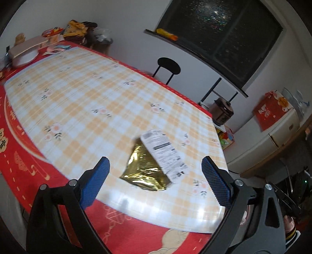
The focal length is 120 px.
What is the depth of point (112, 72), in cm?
53.2
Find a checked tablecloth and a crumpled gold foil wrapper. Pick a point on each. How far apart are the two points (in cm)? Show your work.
Checked tablecloth: pixel (82, 101), depth ≈ 34.7 cm
Crumpled gold foil wrapper: pixel (143, 170), depth ≈ 28.0 cm
Offset in the image plane ≈ 29.1 cm
Depth offset = 34.7 − 28.0 = 6.7 cm
Straight-line distance = √(offset in the image plane² + depth offset²) = √(29.1² + 6.7²) = 29.9 cm
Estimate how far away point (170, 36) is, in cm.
103.9
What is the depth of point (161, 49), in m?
1.168
